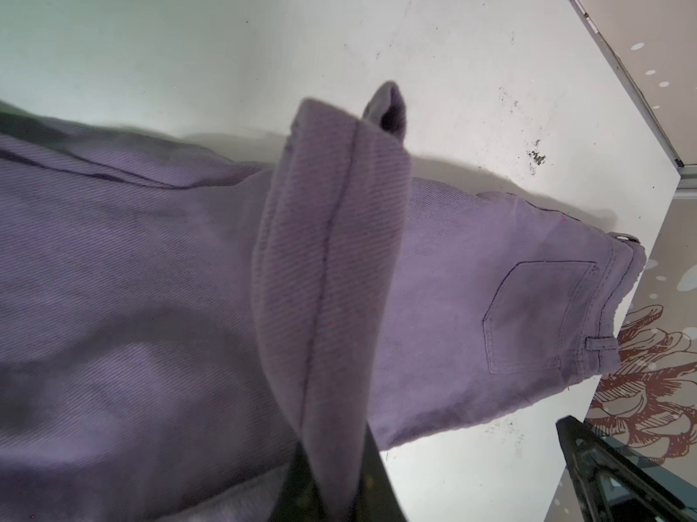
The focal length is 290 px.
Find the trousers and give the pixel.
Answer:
(324, 271)

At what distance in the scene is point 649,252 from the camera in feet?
1.599

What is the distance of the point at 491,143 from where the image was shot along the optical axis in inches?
11.47

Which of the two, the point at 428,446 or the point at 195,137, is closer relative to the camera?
the point at 195,137

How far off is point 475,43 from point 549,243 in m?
0.203

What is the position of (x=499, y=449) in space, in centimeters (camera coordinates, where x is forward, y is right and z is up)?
(39.7, 19.6, -23.0)

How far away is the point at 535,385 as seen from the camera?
0.364 m

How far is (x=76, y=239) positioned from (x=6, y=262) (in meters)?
0.031

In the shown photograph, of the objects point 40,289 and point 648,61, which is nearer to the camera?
point 40,289

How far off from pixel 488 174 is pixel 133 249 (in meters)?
0.302

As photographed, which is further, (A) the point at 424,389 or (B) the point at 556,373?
(B) the point at 556,373

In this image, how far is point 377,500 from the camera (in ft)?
0.204

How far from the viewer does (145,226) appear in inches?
6.37

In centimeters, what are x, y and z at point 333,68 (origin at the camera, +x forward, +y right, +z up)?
(20.9, -1.1, 13.1)

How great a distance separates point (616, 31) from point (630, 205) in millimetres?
212

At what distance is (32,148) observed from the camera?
0.139 metres

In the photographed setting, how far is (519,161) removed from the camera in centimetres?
31.3

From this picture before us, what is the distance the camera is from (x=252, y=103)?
0.188 metres
